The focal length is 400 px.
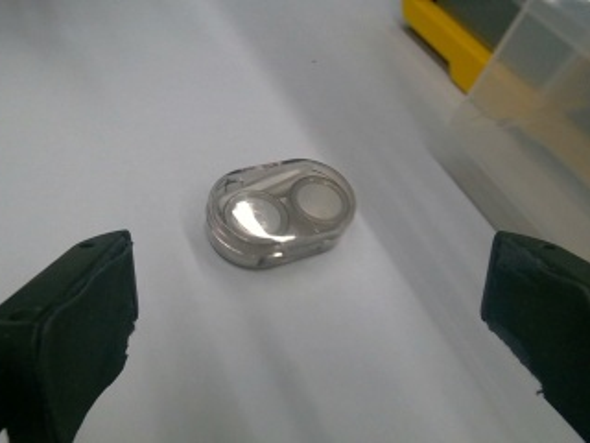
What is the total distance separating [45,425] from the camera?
0.06 metres

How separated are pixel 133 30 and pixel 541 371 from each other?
26.2cm

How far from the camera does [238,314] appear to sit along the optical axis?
0.15 m

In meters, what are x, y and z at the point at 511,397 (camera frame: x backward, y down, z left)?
(-0.155, 0.067, -0.082)

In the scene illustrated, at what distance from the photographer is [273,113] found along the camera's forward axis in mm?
223

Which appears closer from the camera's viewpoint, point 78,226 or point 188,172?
point 78,226

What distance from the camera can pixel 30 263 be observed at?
0.14m

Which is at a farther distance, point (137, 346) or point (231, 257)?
point (231, 257)

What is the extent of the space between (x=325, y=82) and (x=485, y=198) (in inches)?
4.59

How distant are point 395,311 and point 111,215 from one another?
0.12m

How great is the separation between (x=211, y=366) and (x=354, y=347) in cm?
5.4

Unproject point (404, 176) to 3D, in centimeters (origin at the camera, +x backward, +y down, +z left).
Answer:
(-21.6, -2.4, -5.8)

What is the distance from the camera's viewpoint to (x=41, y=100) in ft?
0.62

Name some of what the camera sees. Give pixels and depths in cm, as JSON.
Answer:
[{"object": "case", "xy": [281, 216], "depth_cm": 15.7}]

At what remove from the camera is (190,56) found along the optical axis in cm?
23.7

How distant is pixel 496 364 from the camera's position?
162mm

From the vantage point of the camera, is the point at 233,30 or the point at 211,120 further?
the point at 233,30

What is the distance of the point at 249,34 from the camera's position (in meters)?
0.27
